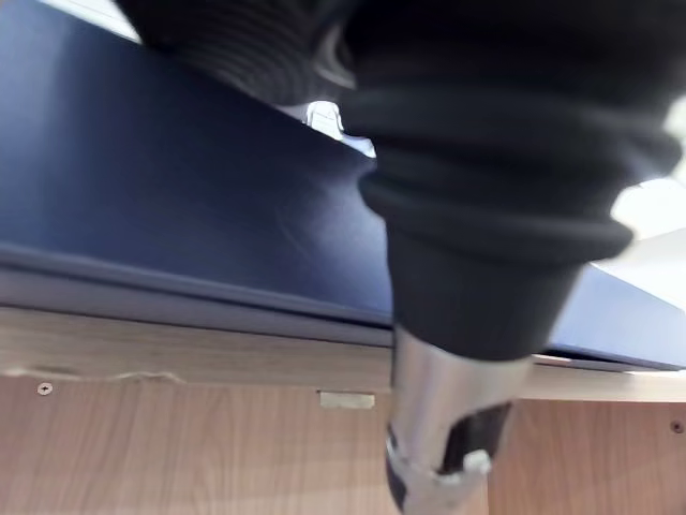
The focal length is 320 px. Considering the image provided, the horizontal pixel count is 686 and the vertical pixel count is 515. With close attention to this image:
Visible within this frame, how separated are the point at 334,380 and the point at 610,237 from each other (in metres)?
0.071

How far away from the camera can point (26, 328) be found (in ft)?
0.210

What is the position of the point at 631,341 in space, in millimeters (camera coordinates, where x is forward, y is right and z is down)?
(142, 123, 33)

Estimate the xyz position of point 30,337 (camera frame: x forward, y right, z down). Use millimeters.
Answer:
(65, -65, 14)

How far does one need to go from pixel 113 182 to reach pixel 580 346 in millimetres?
146

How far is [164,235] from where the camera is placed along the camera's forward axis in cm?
5.7

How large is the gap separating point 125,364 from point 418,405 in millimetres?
65

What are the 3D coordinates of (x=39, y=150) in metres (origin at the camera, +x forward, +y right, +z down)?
(0.045, -0.044, -0.016)

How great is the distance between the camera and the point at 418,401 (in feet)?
0.228

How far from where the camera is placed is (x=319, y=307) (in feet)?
0.216

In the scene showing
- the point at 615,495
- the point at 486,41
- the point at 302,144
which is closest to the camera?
the point at 486,41

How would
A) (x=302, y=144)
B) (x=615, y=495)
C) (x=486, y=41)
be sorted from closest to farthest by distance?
(x=486, y=41)
(x=302, y=144)
(x=615, y=495)

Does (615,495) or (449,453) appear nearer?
(449,453)

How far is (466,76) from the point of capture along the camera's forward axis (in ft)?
0.155

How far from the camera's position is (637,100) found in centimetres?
5.0

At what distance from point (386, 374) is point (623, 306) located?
0.122m

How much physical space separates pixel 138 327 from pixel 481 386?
0.246 feet

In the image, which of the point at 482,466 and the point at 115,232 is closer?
the point at 115,232

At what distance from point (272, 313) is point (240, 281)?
0.011m

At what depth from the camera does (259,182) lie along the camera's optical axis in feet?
0.207

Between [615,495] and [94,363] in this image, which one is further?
[615,495]

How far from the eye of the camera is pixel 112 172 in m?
0.052

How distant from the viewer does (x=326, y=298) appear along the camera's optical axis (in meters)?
0.066
